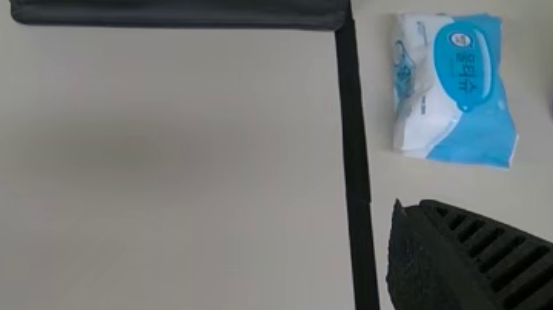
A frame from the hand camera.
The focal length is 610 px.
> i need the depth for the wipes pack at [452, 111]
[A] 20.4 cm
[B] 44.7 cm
[B]
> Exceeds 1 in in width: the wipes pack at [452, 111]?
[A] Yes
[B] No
[A]
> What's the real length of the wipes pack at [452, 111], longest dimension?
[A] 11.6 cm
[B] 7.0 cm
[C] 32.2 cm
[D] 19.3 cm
[A]
